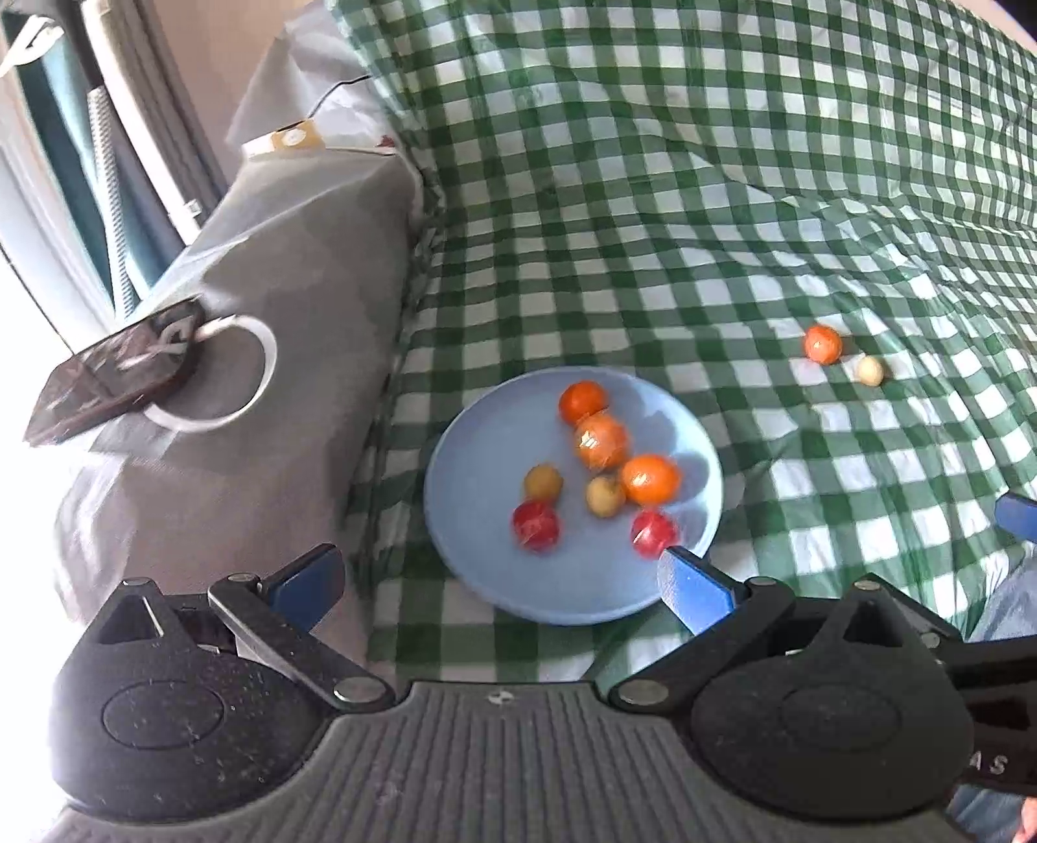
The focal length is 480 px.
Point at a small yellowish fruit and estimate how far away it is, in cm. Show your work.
Pixel: (606, 496)
Edges: (605, 475), (605, 517)
Size in the image = 517 - 475 = 42 px
Physical size ≈ 2.7 cm
Depth = focal length × physical size / size in the image = 480 × 2.7 / 42 = 30.9 cm
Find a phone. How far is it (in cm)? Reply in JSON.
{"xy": [142, 364], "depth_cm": 21.7}
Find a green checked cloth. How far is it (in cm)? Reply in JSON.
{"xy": [660, 189], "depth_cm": 52.3}
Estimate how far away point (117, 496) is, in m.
0.18
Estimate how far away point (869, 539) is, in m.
0.27
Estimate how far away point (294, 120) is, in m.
0.51
